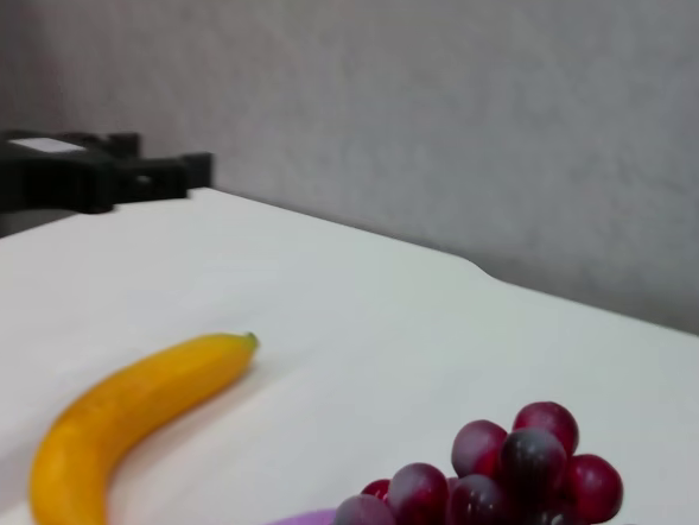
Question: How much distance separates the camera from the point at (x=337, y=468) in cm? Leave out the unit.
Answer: 40.3

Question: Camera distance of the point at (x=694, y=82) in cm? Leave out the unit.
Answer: 49.7

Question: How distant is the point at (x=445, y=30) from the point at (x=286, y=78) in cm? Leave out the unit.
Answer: 20.3

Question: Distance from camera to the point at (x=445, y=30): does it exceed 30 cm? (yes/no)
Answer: Yes

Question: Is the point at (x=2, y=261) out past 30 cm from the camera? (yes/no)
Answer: Yes

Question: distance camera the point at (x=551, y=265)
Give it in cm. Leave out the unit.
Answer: 61.4

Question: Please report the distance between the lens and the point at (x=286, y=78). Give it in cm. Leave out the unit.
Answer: 74.8

